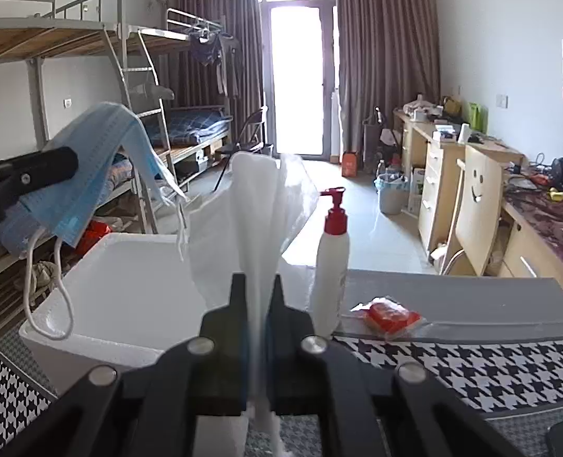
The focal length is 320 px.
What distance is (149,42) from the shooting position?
2.20m

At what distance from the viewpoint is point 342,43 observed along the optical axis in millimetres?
3152

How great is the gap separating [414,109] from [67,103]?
10.392 ft

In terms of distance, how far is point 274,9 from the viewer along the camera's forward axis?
10.570 ft

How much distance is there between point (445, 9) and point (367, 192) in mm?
2180

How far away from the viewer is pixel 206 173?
133.12 inches

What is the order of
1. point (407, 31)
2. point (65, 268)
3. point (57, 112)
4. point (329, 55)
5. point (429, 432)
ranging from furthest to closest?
point (329, 55) → point (407, 31) → point (57, 112) → point (65, 268) → point (429, 432)

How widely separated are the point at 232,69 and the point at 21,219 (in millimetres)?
3052

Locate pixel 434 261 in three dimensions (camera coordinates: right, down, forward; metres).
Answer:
(0.952, 0.222, 1.833)

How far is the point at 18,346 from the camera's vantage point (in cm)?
33.2

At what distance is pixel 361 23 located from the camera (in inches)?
118.05

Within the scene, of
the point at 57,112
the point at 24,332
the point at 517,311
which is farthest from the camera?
the point at 57,112

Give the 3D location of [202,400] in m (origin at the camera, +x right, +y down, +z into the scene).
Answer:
(-0.018, 0.042, 0.067)

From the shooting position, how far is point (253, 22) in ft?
10.41

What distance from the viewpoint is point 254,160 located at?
5.73 inches

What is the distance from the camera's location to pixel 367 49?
3.13 metres

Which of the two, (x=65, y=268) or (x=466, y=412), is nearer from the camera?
(x=466, y=412)

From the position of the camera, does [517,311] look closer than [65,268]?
Yes

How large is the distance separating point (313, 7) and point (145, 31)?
2299mm

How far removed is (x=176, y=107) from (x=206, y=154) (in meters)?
1.04

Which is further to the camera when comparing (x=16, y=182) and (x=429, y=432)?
(x=16, y=182)

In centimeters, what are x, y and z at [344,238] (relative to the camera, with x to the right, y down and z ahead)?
(7.2, 1.3, 36.4)

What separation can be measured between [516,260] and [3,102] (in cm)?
302.7
